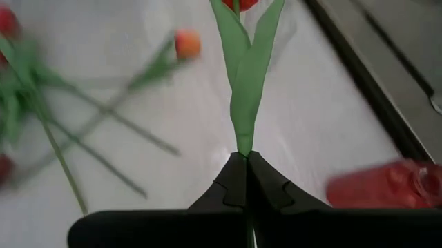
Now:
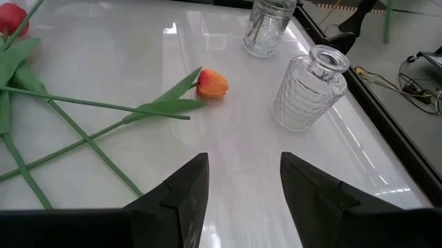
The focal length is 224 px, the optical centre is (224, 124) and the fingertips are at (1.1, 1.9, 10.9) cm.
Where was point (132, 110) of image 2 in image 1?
[131, 81]
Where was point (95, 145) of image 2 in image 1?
[114, 113]
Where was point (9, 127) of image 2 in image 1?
[52, 114]
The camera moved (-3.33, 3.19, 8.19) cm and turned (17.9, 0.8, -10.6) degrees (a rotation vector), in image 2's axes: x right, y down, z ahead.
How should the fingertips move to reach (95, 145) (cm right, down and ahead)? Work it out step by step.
In image 1: (114, 113)
Lens distortion: small, but the parallax is too slight for a reliable depth
Estimated depth ≈ 23.0 cm
Right of the camera ≈ -13.4 cm
Down from the camera ≈ 2.2 cm
Offset = (right, down, depth) - fingertips = (-13.4, 2.2, 23.0) - (1.1, 1.9, 10.9) = (-14.5, 0.3, 12.1) cm
Between the fingers? no
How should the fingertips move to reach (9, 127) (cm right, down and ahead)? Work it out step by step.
In image 1: (52, 114)
Lens distortion: small
With the camera's turn undone = (52, 114) rotated by (-17.9, -0.8, 10.6) degrees = (43, 152)
Disparity in x = 43 - 9 = 34 px
Pixels from centre = 43 - 224 = -181 px
Depth = (focal length · move right - pixels from centre · move ahead) / disparity = (224 · (-3.33) - (-181) · 8.19) / 34 = (-745.92 - (-1482.39)) / 34 = 736.47 / 34 = 21.7 cm
Right of the camera ≈ -21.2 cm
Down from the camera ≈ 0.3 cm
Offset = (right, down, depth) - fingertips = (-21.2, 0.3, 21.7) - (1.1, 1.9, 10.9) = (-22.3, -1.6, 10.8) cm
Between the fingers? no
